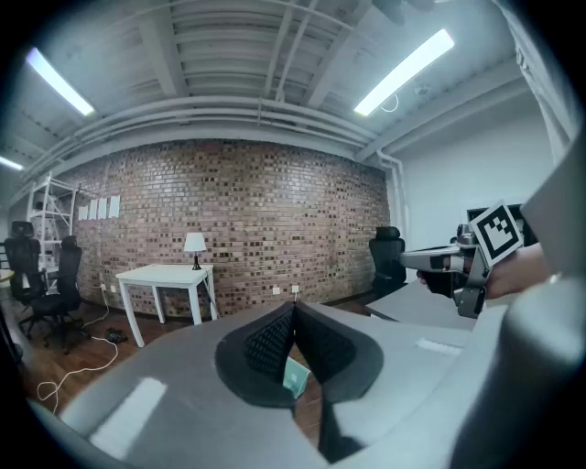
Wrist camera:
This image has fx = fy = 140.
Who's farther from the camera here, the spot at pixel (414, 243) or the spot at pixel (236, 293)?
spot at pixel (414, 243)
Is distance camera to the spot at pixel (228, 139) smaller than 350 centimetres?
Yes.
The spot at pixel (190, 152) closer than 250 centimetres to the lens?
Yes.
